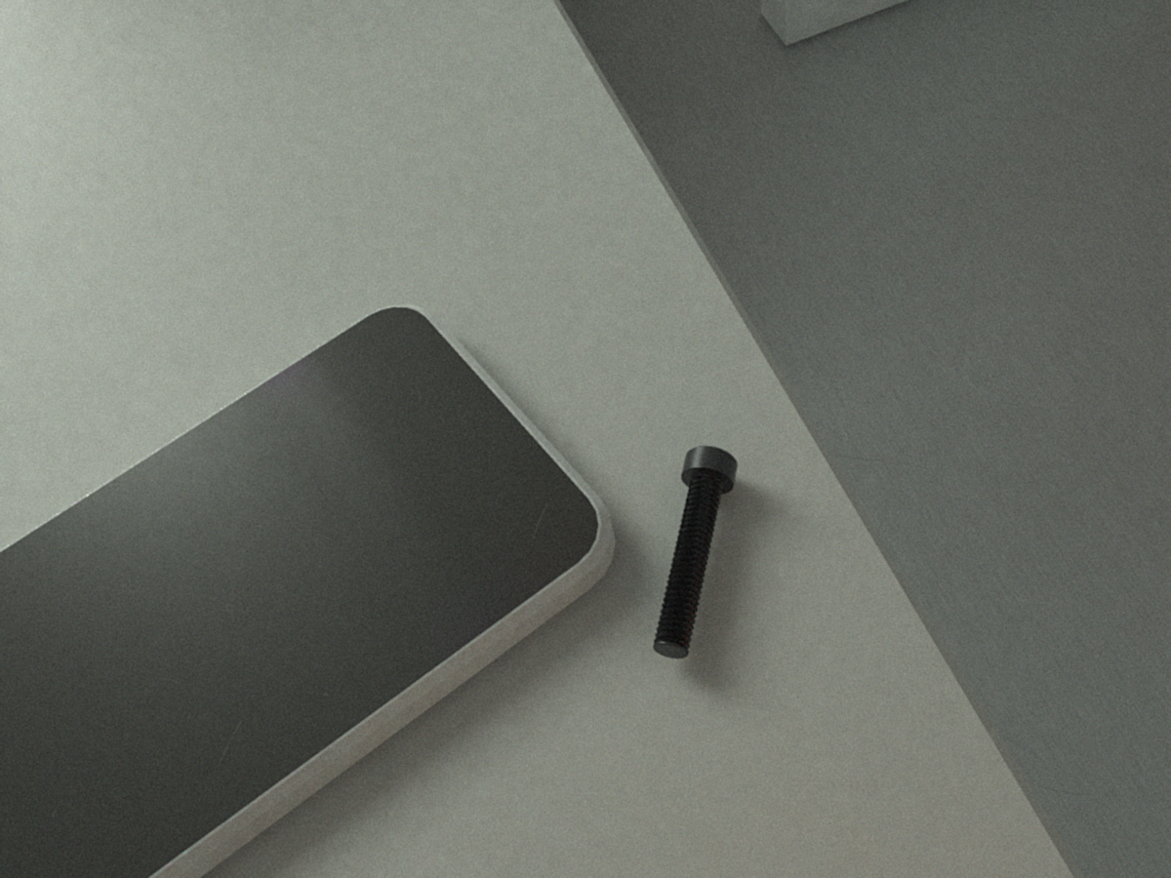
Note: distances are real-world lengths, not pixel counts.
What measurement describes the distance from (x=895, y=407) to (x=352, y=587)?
3.858 feet

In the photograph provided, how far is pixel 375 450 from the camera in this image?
0.688ft

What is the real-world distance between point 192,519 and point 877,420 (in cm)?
116.0

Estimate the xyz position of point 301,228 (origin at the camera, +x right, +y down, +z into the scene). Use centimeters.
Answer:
(-6.4, -4.7, 25.7)

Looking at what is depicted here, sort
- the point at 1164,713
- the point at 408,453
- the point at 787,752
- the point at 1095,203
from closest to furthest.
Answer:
the point at 787,752, the point at 408,453, the point at 1164,713, the point at 1095,203

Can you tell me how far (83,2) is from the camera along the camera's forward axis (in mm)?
320

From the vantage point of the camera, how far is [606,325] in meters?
0.228

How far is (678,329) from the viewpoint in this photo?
0.224 meters

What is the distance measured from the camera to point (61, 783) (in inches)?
7.22

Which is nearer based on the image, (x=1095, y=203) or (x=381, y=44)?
(x=381, y=44)

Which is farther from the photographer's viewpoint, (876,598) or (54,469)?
(54,469)

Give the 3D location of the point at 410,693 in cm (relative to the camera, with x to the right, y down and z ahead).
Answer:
(-2.8, 4.1, 18.3)

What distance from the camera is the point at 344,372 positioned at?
221mm

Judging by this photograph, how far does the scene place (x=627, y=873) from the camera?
0.558ft

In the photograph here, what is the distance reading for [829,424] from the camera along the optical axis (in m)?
1.303

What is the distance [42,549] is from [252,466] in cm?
4.1

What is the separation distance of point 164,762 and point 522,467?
2.97 inches
